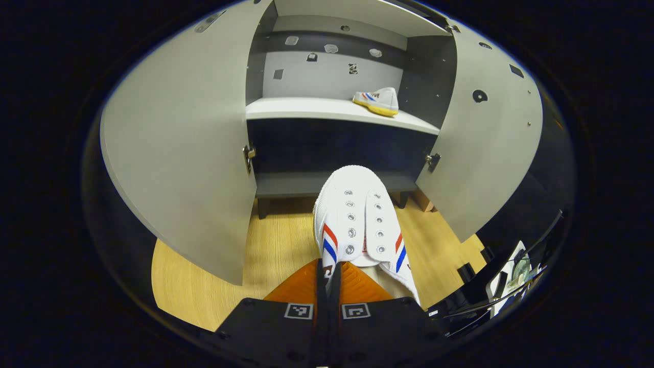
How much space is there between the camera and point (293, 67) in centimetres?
39.4

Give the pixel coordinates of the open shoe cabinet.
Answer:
[336, 110]

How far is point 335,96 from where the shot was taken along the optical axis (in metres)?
0.508

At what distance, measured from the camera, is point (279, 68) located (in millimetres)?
389

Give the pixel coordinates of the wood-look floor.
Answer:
[276, 246]

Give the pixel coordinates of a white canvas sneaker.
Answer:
(363, 224)

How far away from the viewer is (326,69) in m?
0.420

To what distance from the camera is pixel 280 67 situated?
0.386 metres

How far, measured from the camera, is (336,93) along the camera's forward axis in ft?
1.637
